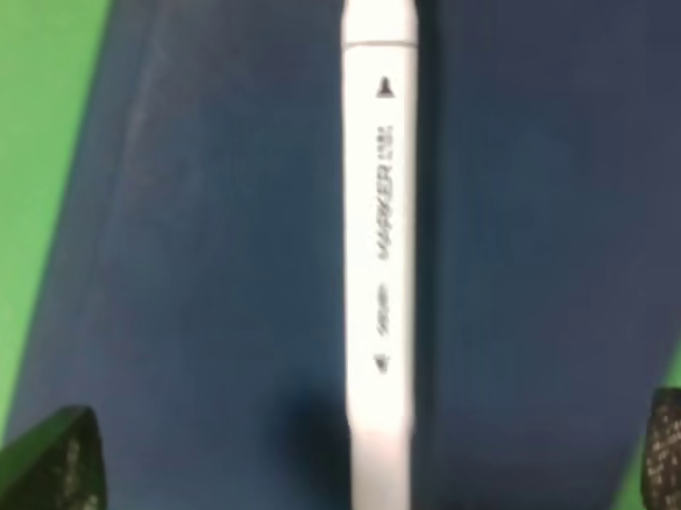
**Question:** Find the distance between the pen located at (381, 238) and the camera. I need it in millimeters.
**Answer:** 162

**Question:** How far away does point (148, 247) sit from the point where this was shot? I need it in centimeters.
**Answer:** 18.3

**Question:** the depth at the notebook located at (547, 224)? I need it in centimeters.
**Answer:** 18.0

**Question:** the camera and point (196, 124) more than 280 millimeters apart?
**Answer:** No.

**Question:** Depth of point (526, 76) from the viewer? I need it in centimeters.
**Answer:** 17.5

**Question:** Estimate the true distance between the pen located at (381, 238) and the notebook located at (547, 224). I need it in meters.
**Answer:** 0.047

